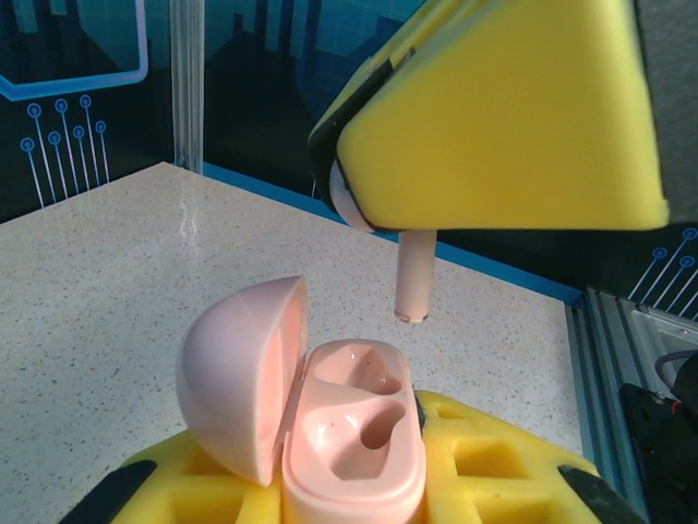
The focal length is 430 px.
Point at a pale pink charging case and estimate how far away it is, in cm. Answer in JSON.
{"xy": [350, 438], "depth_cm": 6.6}
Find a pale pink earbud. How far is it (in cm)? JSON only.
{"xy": [413, 274], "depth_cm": 7.3}
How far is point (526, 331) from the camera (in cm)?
53.9
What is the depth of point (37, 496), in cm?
28.4
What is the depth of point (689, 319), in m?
0.627
